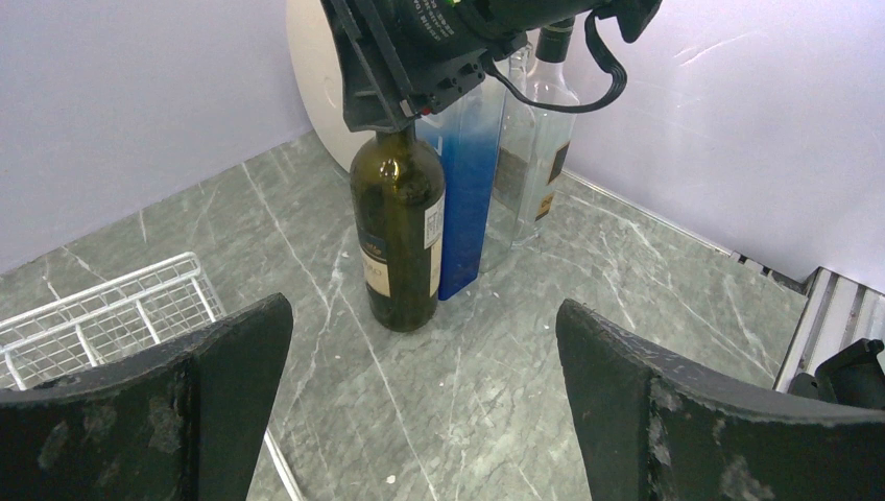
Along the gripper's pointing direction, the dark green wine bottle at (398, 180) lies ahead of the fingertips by 168 mm.
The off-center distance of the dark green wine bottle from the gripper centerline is 27 mm left.
